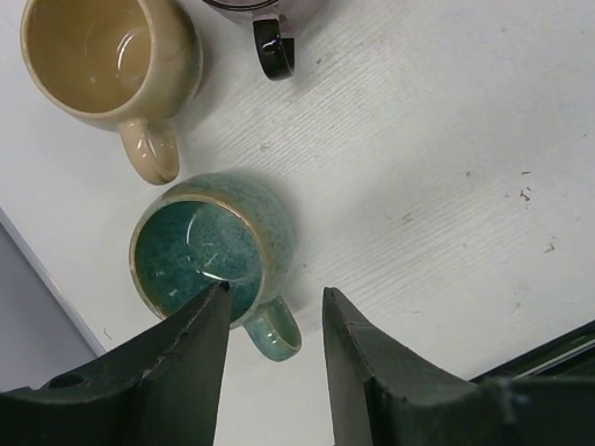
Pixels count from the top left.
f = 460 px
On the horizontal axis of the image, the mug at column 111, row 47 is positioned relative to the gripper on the left.
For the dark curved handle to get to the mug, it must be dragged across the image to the left.
